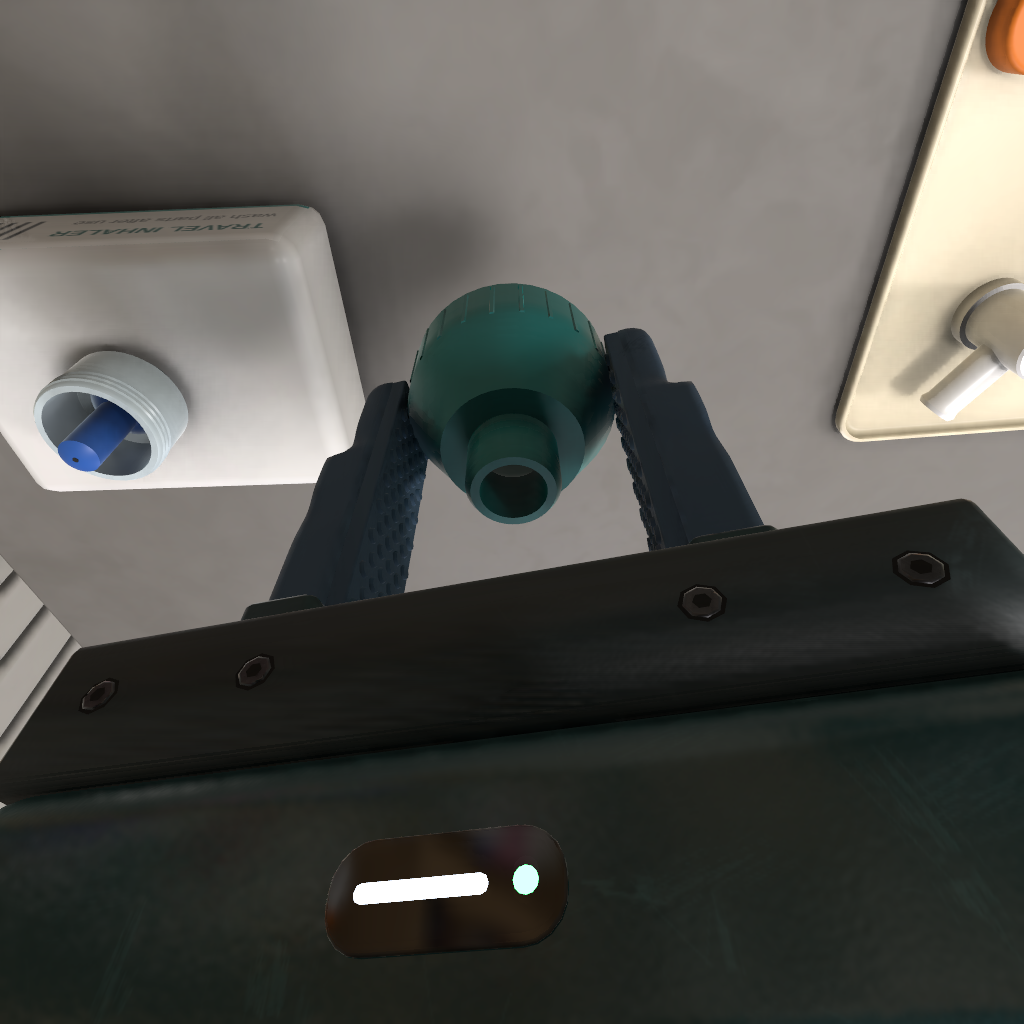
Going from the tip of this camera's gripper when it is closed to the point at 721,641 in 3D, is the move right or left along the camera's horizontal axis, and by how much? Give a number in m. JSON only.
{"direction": "right", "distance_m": 0.020}

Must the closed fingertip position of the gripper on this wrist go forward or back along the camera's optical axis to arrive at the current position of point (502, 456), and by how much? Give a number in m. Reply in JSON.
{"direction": "back", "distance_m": 0.036}

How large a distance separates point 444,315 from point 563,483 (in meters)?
0.049

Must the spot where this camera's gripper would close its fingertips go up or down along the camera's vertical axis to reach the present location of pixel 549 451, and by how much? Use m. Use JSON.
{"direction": "down", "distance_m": 0.019}

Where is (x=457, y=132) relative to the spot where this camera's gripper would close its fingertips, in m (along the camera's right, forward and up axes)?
(-0.021, 0.081, 0.119)

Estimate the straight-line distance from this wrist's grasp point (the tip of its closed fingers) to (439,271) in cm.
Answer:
14.4

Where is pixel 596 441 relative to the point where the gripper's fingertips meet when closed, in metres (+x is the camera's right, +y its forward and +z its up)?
(0.020, -0.014, -0.014)

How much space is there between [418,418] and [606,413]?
44 mm

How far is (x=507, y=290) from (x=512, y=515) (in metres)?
0.053

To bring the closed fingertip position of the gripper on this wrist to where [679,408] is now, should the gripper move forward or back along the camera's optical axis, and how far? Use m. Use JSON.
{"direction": "back", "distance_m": 0.042}

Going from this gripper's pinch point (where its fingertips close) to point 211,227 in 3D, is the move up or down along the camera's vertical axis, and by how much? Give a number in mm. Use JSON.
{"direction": "up", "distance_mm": 73}

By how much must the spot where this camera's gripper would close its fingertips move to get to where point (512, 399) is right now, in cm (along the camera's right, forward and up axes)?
(0.0, -2.9, -0.8)

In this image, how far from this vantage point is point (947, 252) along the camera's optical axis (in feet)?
0.846

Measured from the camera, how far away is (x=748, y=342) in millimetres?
289

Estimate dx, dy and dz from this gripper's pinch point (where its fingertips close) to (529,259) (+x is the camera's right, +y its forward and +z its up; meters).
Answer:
(0.008, 0.113, 0.083)

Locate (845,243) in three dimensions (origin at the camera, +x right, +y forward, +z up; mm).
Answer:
(148, 259, 119)

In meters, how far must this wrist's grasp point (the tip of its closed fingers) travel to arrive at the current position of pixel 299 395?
0.126

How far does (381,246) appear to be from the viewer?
25.8 centimetres

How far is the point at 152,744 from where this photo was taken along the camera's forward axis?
0.206 feet

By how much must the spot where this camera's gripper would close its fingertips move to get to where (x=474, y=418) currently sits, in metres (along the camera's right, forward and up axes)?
(-0.008, -0.026, -0.011)
